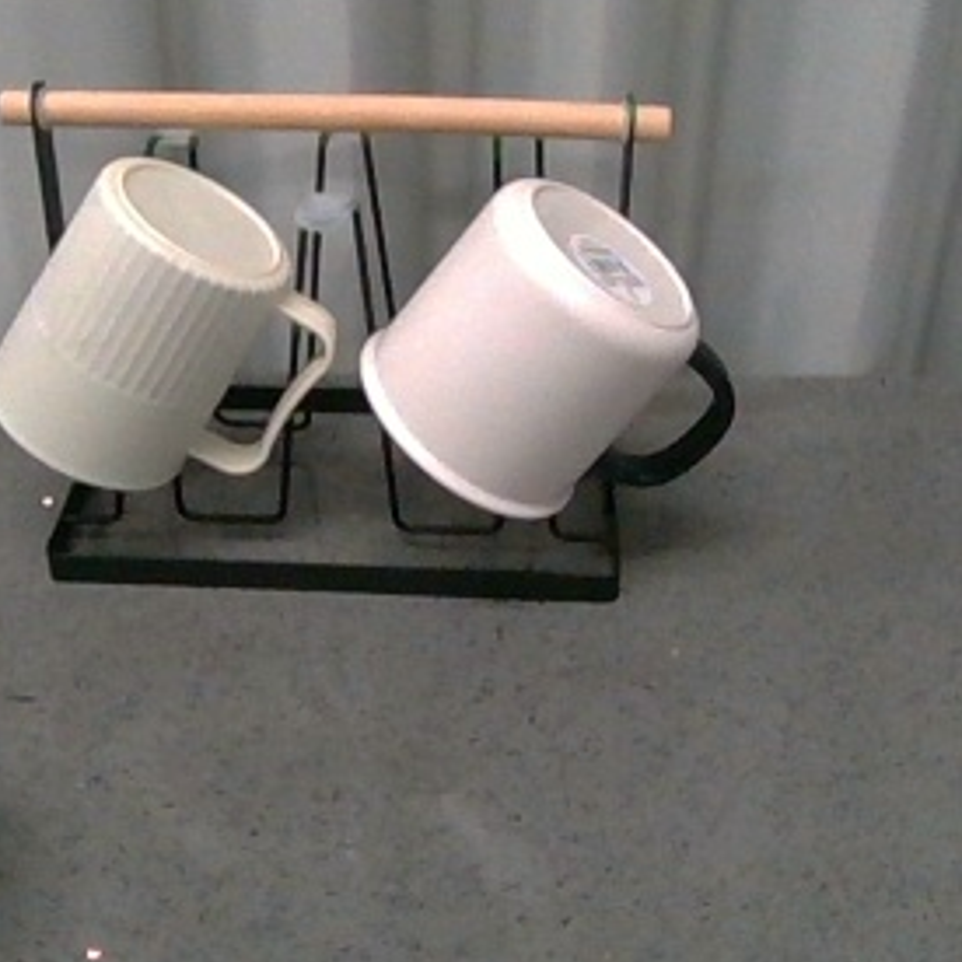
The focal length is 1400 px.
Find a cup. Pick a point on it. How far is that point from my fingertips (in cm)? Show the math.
Where the fingertips would meet: at (520, 690), depth ≈ 10.0 cm
Cup: at (166, 281), depth ≈ 46.0 cm
Forward = object depth - fingertip depth = 46.0 - 10.0 = 36.0 cm
Right of the fingertips ≈ -8.9 cm
Down from the fingertips ≈ -5.4 cm
Distance = √(forward² + right² + down²) = √(36.0² + (-8.9)² + (-5.4)²) = 37.5 cm
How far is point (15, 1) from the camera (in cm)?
59.8
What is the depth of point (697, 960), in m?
0.404
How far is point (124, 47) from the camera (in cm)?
62.4
